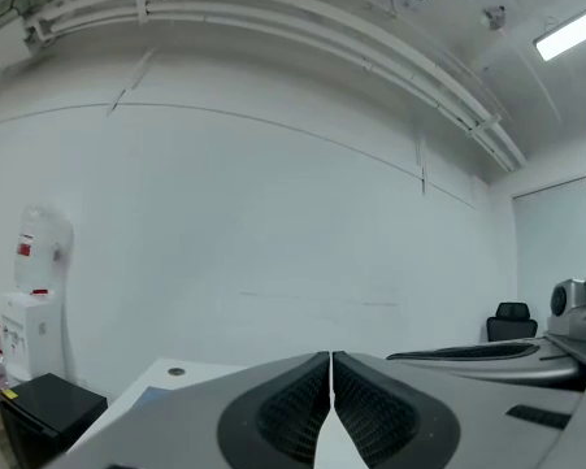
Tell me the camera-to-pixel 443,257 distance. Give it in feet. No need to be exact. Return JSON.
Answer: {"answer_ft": 4}
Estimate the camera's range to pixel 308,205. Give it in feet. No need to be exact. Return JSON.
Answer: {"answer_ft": 4}
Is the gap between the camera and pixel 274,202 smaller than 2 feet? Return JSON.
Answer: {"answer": false}
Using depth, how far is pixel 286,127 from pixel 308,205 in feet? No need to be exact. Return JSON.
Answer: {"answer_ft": 2}
